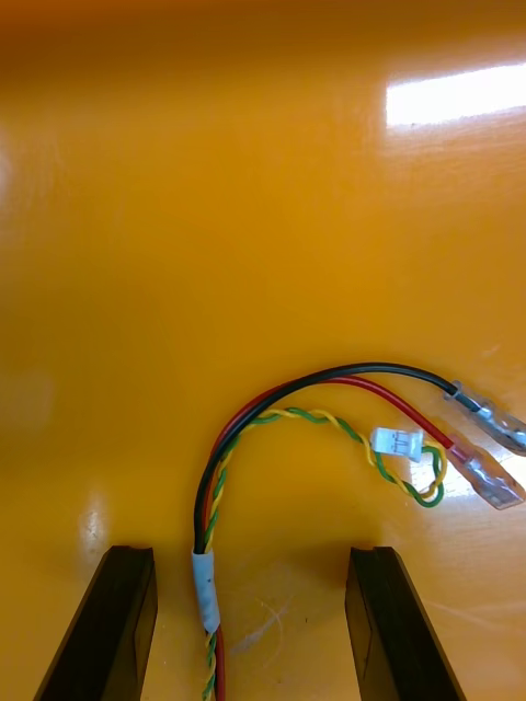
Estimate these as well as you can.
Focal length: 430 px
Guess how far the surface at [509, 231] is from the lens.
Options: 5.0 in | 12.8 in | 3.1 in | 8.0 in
3.1 in
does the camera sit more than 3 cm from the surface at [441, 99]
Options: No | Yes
Yes
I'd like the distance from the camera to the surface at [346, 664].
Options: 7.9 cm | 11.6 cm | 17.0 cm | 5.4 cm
11.6 cm
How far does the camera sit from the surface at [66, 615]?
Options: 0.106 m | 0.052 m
0.106 m
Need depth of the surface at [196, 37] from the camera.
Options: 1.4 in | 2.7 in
2.7 in
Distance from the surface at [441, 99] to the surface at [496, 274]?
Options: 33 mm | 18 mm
33 mm
